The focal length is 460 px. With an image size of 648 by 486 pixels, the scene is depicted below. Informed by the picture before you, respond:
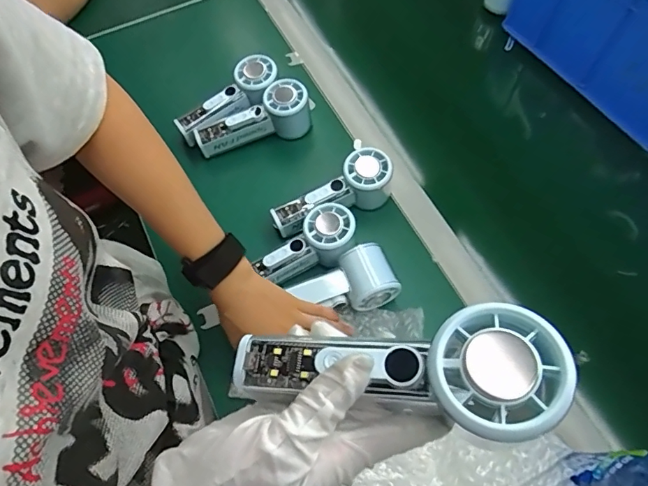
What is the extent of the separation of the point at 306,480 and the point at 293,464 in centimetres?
1.2

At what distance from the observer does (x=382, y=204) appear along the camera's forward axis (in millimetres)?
588

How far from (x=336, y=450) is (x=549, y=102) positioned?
684 millimetres

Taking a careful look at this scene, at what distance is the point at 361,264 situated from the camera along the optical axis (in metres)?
0.511

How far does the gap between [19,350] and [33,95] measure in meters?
0.172

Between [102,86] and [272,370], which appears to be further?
[102,86]

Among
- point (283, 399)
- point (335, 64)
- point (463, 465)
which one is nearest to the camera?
point (283, 399)

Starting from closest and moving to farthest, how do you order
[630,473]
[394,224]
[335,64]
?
[630,473]
[394,224]
[335,64]

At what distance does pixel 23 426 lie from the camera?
18.4 centimetres

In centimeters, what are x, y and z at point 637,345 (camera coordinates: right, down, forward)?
(37.9, 12.4, 56.0)

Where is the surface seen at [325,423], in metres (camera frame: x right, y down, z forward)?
(0.000, 0.079, 0.203)

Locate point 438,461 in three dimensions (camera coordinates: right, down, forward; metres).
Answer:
(0.100, 0.190, 0.404)

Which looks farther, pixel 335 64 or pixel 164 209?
pixel 335 64

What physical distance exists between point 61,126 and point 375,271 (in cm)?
32.2

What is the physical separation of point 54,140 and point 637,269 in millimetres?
625

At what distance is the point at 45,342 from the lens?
20.6 centimetres

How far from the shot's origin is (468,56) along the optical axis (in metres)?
0.824

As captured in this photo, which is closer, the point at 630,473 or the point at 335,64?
the point at 630,473

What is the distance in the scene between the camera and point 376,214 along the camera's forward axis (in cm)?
58.8

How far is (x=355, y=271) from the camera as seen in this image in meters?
0.511

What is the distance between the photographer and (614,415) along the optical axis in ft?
2.099

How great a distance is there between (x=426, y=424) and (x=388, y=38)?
1066 millimetres

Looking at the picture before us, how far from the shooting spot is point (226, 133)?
0.607 metres
